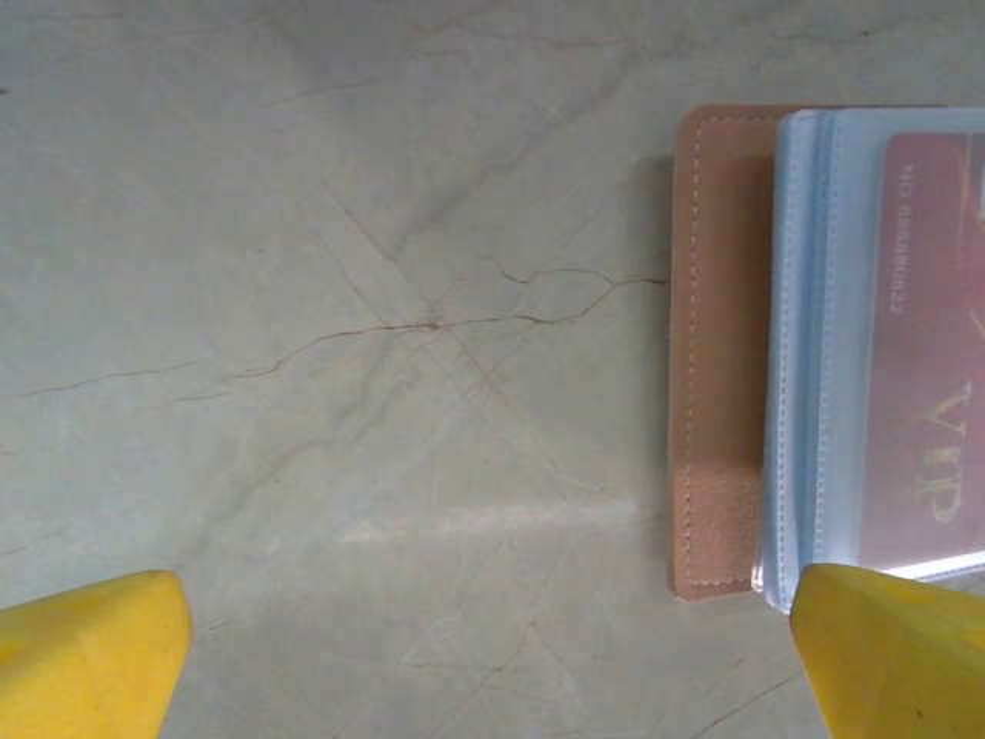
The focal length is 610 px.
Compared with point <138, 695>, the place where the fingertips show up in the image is higher.
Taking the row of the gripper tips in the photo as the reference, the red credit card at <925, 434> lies above it.
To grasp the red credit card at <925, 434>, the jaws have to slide right.
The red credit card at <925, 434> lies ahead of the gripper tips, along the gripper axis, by 4 centimeters.
